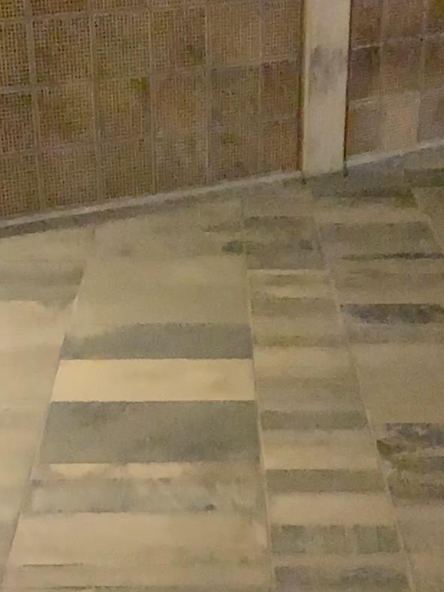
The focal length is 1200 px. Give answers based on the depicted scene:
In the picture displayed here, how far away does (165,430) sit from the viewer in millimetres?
3292

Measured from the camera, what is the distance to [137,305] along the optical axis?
4097mm

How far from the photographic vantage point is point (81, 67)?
15.6 ft

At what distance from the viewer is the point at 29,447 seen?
10.5 feet

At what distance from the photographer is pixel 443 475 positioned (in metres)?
3.04

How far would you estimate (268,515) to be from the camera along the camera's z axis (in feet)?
9.48

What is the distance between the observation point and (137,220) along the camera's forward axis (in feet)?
16.0

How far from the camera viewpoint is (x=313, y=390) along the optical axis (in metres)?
3.50
